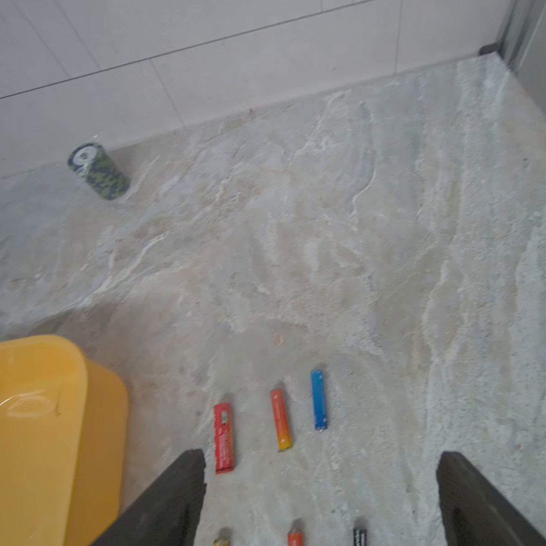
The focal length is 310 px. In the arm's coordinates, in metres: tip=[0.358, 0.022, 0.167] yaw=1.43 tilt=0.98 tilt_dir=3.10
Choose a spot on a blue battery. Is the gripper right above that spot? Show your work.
Blue battery: pixel (319, 399)
Going straight down, the gripper lands at: (349, 469)
Error right in the image ≈ -0.023 m
Error up in the image ≈ 0.046 m
Image right, in the arm's axes = (cos(yaw), sin(yaw)) = (cos(1.43), sin(1.43)) = (0.140, 0.990)
Image up, in the arm's axes = (-sin(yaw), cos(yaw)) = (-0.990, 0.140)
Move = error right * image right + error up * image up = -0.023 * (0.140, 0.990) + 0.046 * (-0.990, 0.140) = (-0.049, -0.016) m
Goal = tip + move = (0.358, 0.022) + (-0.049, -0.016) = (0.309, 0.006) m
Length of the move = sqrt((-0.049)^2 + (-0.016)^2) = 0.052 m
Lined up (within 0.02 m)? 0.052 >= 0.02, so no
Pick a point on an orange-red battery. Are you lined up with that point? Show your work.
Orange-red battery: pixel (280, 412)
Going straight down, the gripper lands at: (349, 469)
Error right in the image ≈ -0.054 m
Error up in the image ≈ 0.037 m
Image right, in the arm's axes = (cos(yaw), sin(yaw)) = (cos(1.43), sin(1.43)) = (0.140, 0.990)
Image up, in the arm's axes = (-sin(yaw), cos(yaw)) = (-0.990, 0.140)
Move = error right * image right + error up * image up = -0.054 * (0.140, 0.990) + 0.037 * (-0.990, 0.140) = (-0.044, -0.048) m
Goal = tip + move = (0.358, 0.022) + (-0.044, -0.048) = (0.314, -0.026) m
Length of the move = sqrt((-0.044)^2 + (-0.048)^2) = 0.065 m
Lined up (within 0.02 m)? 0.065 >= 0.02, so no
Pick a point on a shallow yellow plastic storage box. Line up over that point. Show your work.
Shallow yellow plastic storage box: pixel (12, 412)
Going straight down, the gripper lands at: (349, 469)
Error right in the image ≈ -0.307 m
Error up in the image ≈ 0.039 m
Image right, in the arm's axes = (cos(yaw), sin(yaw)) = (cos(1.43), sin(1.43)) = (0.140, 0.990)
Image up, in the arm's axes = (-sin(yaw), cos(yaw)) = (-0.990, 0.140)
Move = error right * image right + error up * image up = -0.307 * (0.140, 0.990) + 0.039 * (-0.990, 0.140) = (-0.082, -0.298) m
Goal = tip + move = (0.358, 0.022) + (-0.082, -0.298) = (0.276, -0.276) m
Length of the move = sqrt((-0.082)^2 + (-0.298)^2) = 0.309 m
Lined up to begin with (within 0.02 m)? 0.309 >= 0.02, so no
